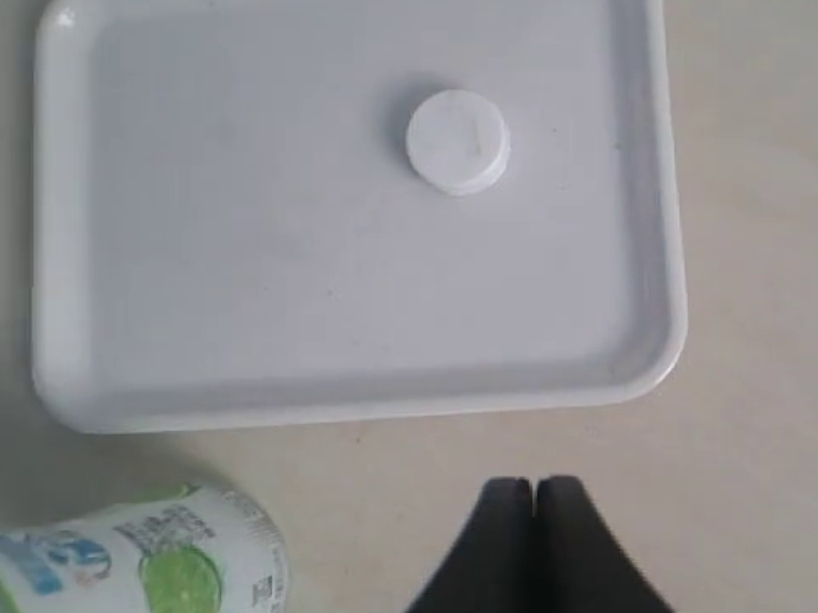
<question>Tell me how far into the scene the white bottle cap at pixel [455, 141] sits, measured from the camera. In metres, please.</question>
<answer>0.325 m.</answer>
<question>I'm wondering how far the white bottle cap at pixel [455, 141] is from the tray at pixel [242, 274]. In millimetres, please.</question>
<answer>104 mm.</answer>
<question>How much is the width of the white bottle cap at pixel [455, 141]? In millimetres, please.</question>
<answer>42 mm.</answer>
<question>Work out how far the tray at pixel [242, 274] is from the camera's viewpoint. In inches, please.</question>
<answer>13.5 in.</answer>
